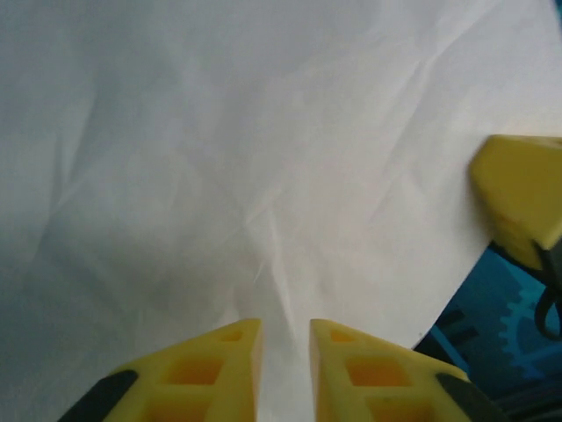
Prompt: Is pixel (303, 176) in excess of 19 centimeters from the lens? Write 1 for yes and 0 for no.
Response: 0

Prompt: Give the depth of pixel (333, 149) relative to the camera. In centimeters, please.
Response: approx. 10.7 centimeters

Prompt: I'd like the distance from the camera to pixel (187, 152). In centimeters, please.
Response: approx. 9.4 centimeters

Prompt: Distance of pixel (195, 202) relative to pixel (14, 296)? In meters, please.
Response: approx. 0.050 meters

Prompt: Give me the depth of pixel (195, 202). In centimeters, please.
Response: approx. 9.6 centimeters

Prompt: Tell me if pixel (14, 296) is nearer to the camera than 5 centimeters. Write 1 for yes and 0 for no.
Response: 0

